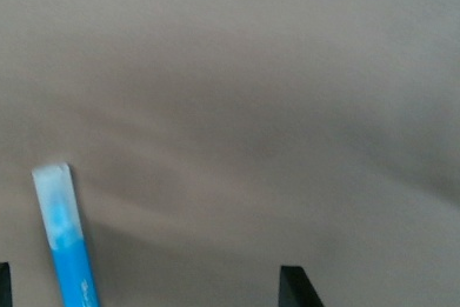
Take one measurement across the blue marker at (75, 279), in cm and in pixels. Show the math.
Physical span ≈ 1.6 cm
Edge pixels: (59, 283), (92, 276)
Apparent span = sqrt((92 - 59)^2 + (283 - 276)^2) = 34 px
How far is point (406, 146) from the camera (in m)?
0.192
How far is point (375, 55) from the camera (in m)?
0.182
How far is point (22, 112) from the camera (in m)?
0.191
